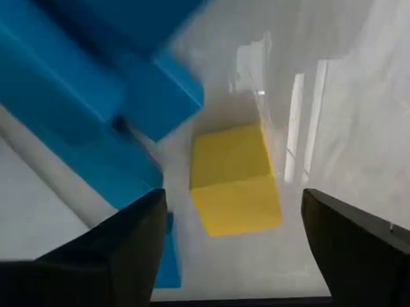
[INFO] viewer distance to the small yellow block at x=236, y=177: 0.10 m
[INFO] distance camera to the white table at x=363, y=102: 0.11 m
[INFO] depth order the spot at x=179, y=44 vs the spot at x=161, y=18 - farther: the spot at x=179, y=44
